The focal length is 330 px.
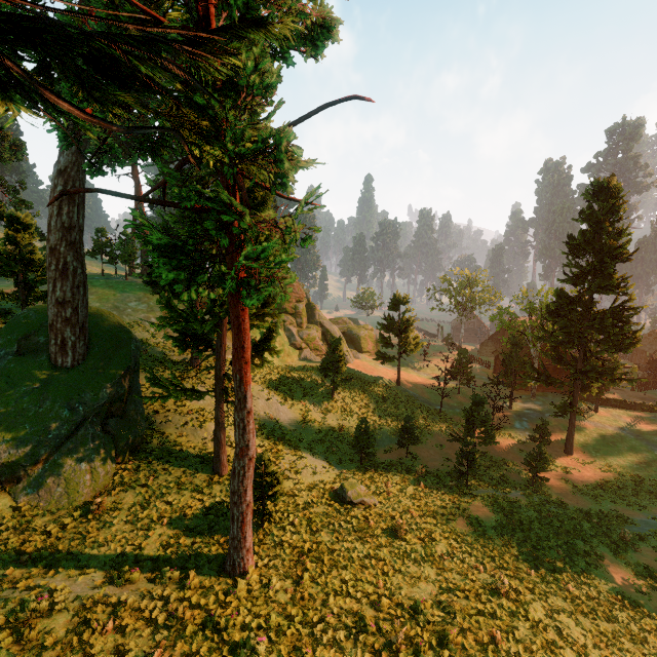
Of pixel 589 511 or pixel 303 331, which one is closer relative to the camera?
pixel 589 511

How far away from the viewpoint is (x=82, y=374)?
51.9 feet

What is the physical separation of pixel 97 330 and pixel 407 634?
19.5 meters

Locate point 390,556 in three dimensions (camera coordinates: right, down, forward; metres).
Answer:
(2.77, 10.18, 14.64)

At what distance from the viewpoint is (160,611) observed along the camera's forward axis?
961cm

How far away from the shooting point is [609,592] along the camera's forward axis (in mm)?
15531

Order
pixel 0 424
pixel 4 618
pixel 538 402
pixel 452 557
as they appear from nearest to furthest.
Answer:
pixel 4 618 < pixel 0 424 < pixel 452 557 < pixel 538 402

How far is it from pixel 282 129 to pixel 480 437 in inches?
1072

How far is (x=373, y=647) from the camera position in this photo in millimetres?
9852

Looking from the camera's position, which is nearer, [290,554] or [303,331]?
[290,554]

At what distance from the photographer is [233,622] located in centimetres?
966

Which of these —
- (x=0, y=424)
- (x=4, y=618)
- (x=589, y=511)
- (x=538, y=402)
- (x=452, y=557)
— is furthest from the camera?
(x=538, y=402)

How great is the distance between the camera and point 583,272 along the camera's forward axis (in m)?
30.2

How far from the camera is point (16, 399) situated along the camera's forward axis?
13758 mm

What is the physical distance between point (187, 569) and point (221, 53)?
15.5 meters

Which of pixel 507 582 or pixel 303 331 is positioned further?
pixel 303 331

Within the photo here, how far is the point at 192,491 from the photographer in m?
15.9

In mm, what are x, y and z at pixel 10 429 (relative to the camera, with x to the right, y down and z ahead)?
(-12589, 4006, 13016)

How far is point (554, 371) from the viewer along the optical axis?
44.3 metres

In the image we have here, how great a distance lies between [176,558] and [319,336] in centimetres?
3497

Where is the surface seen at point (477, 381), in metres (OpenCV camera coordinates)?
(22.31, 7.90, 49.06)

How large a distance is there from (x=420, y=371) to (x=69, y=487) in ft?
153

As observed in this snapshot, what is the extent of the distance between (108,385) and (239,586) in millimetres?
10938
